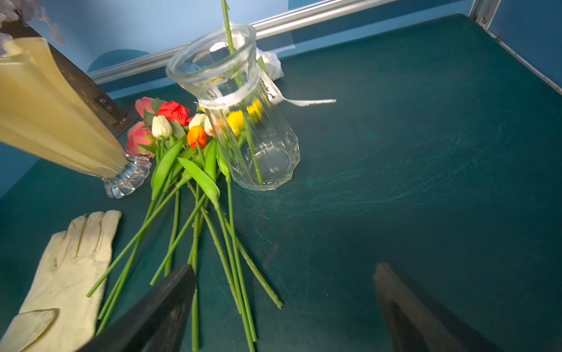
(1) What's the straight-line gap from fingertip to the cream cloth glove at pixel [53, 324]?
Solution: 37.3 centimetres
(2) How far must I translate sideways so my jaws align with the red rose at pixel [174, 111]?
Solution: left: 22.8 centimetres
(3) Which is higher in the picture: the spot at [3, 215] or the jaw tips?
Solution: the spot at [3, 215]
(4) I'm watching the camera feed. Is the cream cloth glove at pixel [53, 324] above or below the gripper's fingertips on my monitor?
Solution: below
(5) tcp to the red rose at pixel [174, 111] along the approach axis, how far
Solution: 35.6 centimetres
